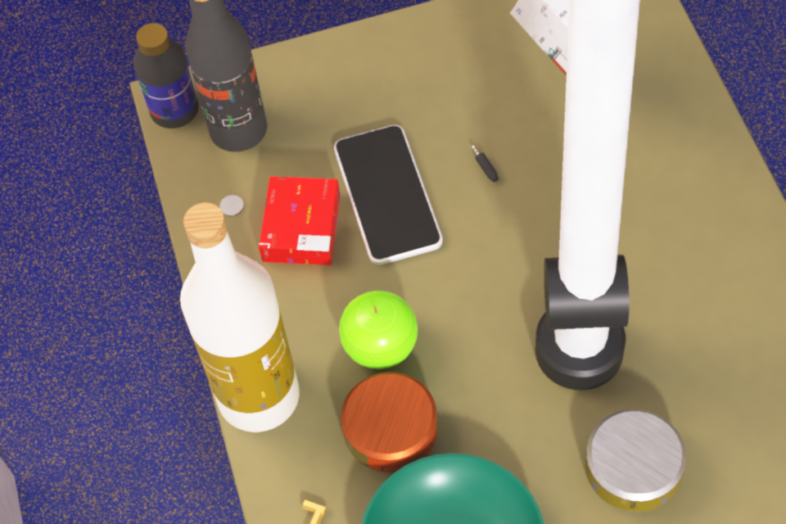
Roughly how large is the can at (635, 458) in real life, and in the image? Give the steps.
True size ≈ 8.8 cm
Endpoints: (635, 409), (635, 511)
Size in pixels = 511 - 409 = 102 px
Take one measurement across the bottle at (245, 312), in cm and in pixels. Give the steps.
True size ≈ 7.4 cm
Endpoints: (190, 331), (277, 302)
Size in pixels = √((277 - 190)² + (331 - 302)²) = 92 px
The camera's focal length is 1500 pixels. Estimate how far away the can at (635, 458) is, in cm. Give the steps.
Depth = focal length × true size / size in pixels = 1500 × 8.8 / 102 = 129.4 cm
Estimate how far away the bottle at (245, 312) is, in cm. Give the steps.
Depth = focal length × true size / size in pixels = 1500 × 7.4 / 92 = 120.7 cm
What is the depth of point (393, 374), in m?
1.334
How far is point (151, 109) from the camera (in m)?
1.510
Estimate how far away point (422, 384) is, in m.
1.331
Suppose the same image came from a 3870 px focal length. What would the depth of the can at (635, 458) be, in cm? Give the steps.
Depth = focal length × true size / size in pixels = 3870 × 8.8 / 102 = 333.9 cm
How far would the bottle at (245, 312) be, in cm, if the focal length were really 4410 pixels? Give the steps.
Depth = focal length × true size / size in pixels = 4410 × 7.4 / 92 = 354.7 cm
